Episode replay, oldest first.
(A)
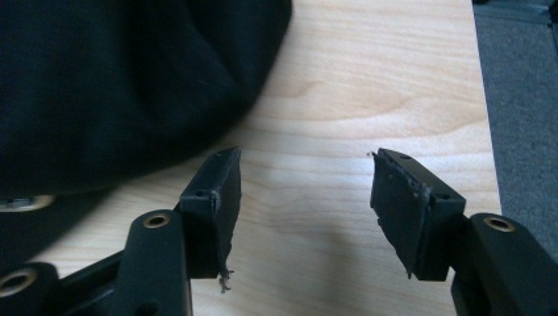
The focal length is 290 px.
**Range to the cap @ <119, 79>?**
0.087 m

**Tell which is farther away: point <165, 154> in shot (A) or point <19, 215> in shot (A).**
Point <19, 215> in shot (A)

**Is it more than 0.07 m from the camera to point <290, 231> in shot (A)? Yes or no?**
Yes

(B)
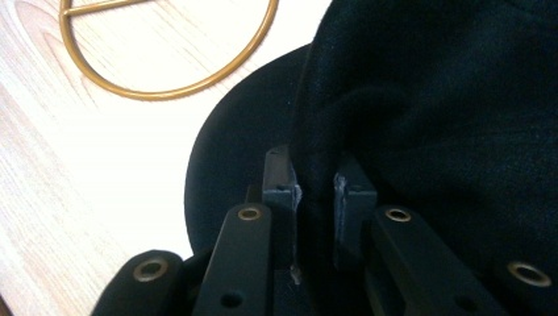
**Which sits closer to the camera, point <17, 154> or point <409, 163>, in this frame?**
Point <409, 163>

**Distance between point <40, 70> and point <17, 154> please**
0.062 m

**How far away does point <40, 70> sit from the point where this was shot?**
0.205 m

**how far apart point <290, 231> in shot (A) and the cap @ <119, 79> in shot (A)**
0.090 m

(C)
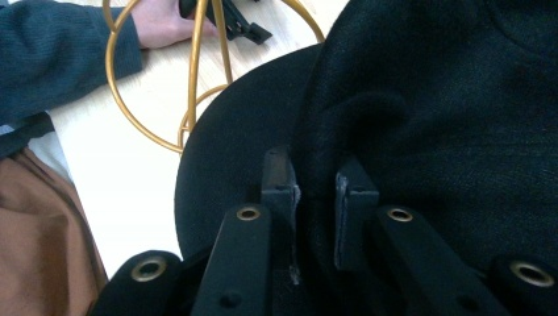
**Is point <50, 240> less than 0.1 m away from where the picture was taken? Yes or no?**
No

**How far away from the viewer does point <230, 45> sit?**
0.422 m

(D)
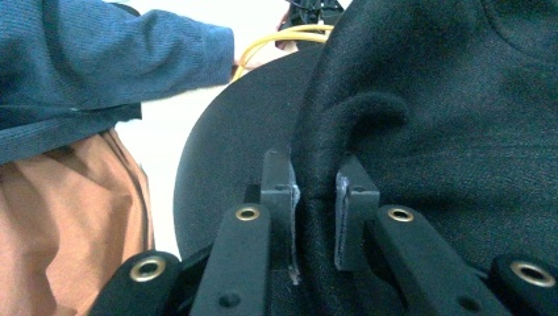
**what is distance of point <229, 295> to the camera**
0.050 m

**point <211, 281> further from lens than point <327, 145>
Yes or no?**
No

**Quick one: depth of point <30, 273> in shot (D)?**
0.296 m

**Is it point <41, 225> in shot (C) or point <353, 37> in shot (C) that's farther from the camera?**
Point <41, 225> in shot (C)

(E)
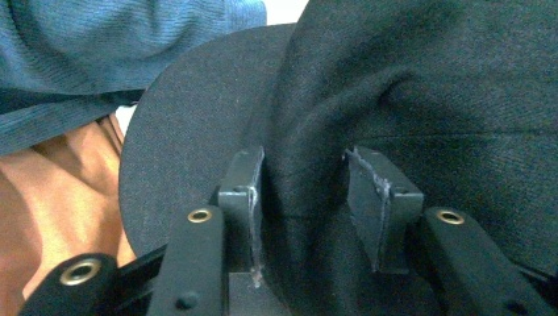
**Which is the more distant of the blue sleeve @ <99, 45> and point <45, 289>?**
The blue sleeve @ <99, 45>

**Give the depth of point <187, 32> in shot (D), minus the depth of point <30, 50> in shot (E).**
0.134 m

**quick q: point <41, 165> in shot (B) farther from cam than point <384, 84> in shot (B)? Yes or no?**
Yes

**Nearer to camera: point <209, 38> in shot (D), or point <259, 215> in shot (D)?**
Point <259, 215> in shot (D)

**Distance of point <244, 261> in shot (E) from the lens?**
0.081 m

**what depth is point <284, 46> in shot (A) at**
0.179 m

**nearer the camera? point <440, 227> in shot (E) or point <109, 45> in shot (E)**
Point <440, 227> in shot (E)

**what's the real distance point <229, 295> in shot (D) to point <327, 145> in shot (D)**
0.057 m

